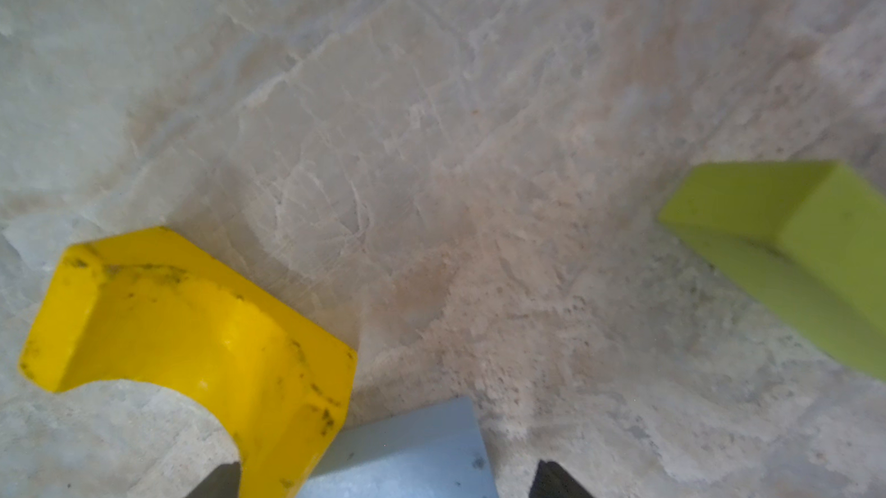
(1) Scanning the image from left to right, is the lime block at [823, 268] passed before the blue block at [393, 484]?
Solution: No.
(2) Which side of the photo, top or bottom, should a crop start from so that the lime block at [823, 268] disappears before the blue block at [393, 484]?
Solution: Top.
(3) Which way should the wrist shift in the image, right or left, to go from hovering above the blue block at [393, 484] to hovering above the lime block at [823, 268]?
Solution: Right.
